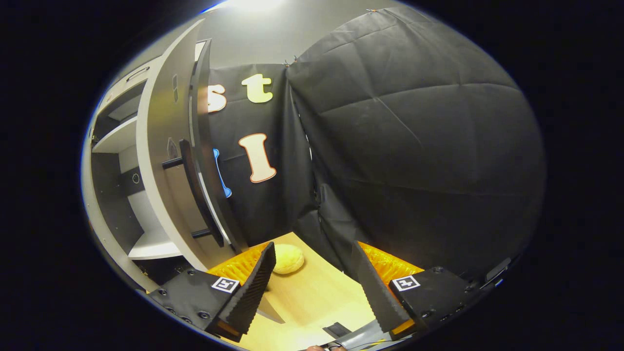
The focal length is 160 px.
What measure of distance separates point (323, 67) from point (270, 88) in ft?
1.414

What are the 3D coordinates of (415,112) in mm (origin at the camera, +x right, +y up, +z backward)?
(316, 232, -365)

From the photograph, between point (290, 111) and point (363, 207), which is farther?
point (290, 111)

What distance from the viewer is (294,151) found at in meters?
0.934

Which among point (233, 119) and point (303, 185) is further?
point (303, 185)

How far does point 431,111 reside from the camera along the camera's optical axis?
0.319 metres

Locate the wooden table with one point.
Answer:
(312, 302)

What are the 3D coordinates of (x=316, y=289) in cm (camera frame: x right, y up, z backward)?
(1.4, -48.5, -46.6)

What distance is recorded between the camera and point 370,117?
20.15 inches

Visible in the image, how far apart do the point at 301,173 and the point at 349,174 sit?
33.0 centimetres

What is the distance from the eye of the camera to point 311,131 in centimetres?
84.9

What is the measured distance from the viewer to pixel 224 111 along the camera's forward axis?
70.5 centimetres

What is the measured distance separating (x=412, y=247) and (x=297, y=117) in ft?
3.352

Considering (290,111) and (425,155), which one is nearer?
(425,155)

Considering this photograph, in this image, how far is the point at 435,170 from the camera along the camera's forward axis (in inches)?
14.69

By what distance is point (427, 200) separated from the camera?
426 mm

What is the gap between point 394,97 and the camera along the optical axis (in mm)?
401

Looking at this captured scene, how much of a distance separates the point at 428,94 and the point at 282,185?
891 millimetres
